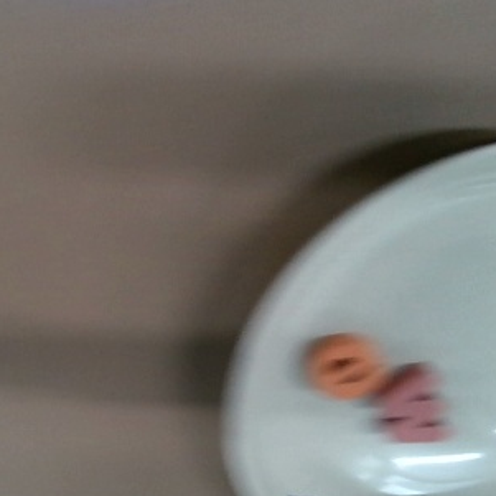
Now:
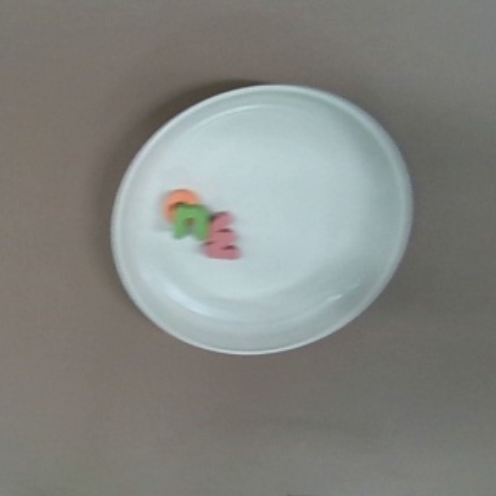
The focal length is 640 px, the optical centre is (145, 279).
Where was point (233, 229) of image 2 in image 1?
[434, 394]
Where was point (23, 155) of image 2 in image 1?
[57, 298]
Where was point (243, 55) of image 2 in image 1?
[463, 86]
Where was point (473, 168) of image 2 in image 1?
out of view
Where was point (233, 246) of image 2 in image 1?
[433, 421]
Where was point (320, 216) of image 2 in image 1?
out of view
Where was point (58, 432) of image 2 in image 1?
out of view
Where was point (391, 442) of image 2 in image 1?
out of view
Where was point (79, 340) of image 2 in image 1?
out of view
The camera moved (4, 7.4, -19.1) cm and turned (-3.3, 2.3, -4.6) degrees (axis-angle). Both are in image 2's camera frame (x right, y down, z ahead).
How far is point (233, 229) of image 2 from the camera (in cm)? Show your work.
Same point in image 1: (434, 394)
Lens distortion: small
Without the rotation = (434, 394) rotated by (3.3, -2.3, 4.6) degrees = (393, 376)
Shift in x = 393 - 233 = 160 px
Pixels from centre = 393 - 145 = 248 px
Depth = (focal length * move right - pixels from centre * move ahead) / shift = (640 * 4 - 248 * (-19.1)) / 160 = (2560 - (-4736.8)) / 160 = 7296.8 / 160 = 45.6 cm
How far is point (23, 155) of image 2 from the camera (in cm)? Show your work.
Same point in image 1: (57, 298)
Lens distortion: small
Without the rotation = (57, 298) rotated by (3.3, -2.3, 4.6) degrees = (31, 253)
Shift in y = 253 - 155 = 98 px
Pixels from centre = 253 - 279 = -26 px
Depth = (focal length * move down - pixels from centre * move ahead) / shift = (640 * 7.4 - (-26) * (-19.1)) / 98 = (4736 - 496.6) / 98 = 4239.4 / 98 = 43.3 cm
